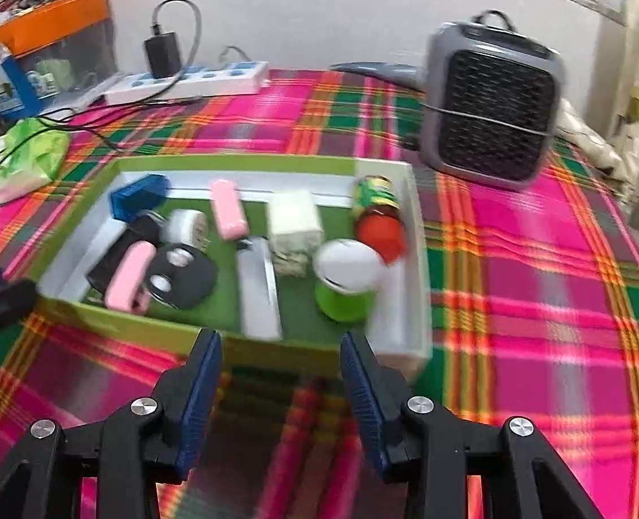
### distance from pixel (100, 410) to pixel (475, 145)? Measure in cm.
I'd say 31.3 cm.

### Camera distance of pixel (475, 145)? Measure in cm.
Around 24.8 cm.

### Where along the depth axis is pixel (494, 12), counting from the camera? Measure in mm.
It's 216 mm away.

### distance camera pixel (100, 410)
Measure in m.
The camera is 0.150 m from pixel (100, 410).

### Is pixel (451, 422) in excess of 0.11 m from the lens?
No

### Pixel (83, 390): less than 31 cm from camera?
Yes

